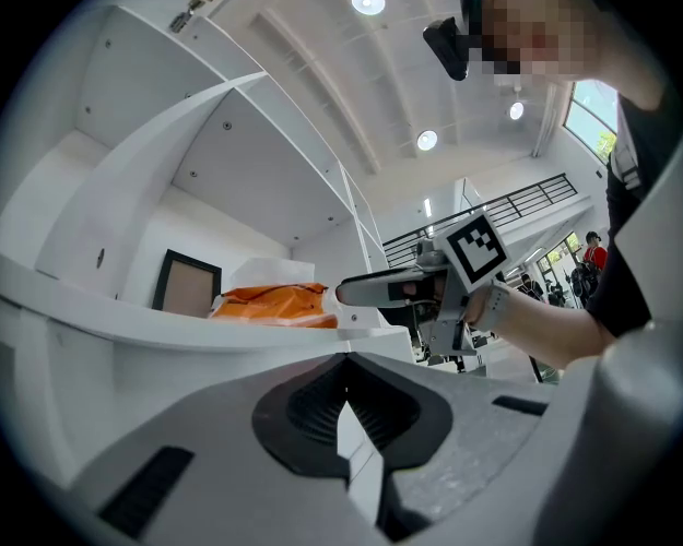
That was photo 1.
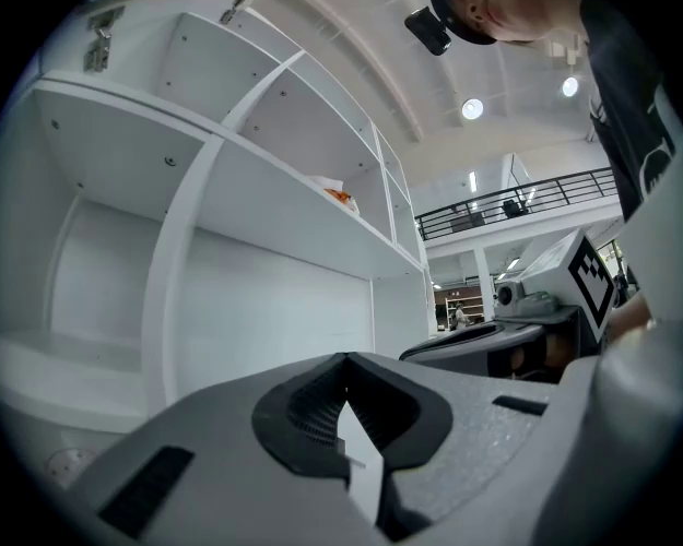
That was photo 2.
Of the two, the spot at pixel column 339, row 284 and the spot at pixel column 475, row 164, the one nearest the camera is the spot at pixel column 339, row 284.
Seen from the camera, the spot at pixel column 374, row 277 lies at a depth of seventy-one centimetres.
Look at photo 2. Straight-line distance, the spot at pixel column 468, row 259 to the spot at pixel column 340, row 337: four hundred ninety-six centimetres.
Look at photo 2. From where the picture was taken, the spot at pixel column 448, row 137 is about three hundred sixty-six centimetres away.
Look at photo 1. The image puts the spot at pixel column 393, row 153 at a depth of four hundred fifty-six centimetres.
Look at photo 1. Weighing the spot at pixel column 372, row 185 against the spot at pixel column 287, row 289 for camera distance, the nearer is the spot at pixel column 287, row 289.
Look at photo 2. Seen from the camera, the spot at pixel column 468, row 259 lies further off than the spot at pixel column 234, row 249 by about three hundred sixty-two centimetres.
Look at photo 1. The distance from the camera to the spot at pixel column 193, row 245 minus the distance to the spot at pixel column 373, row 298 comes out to eight centimetres.
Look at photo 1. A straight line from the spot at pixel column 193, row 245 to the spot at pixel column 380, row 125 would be five hundred sixty-two centimetres long.
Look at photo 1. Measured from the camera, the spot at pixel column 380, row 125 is three hundred seventy-two centimetres away.
